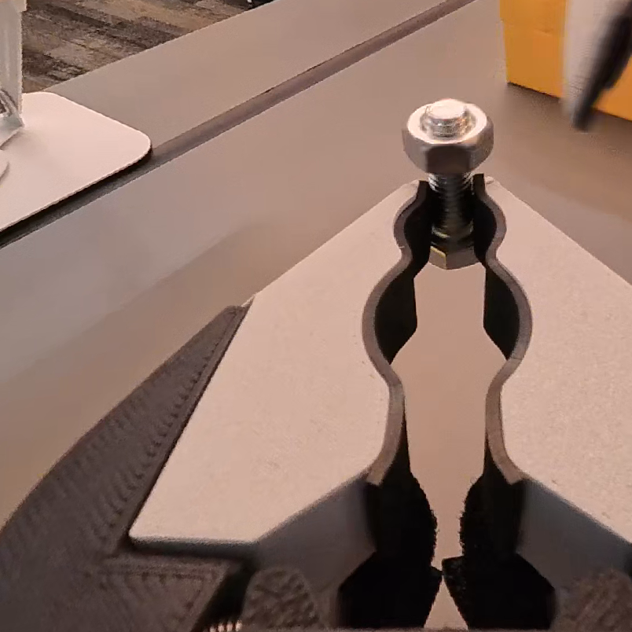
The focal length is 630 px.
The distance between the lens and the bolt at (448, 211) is 0.13m.
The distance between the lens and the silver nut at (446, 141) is 0.12m.
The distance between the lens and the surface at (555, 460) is 0.07m.
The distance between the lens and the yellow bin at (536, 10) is 0.40m.
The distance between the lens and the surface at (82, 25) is 2.72m.
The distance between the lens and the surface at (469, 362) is 0.29m.
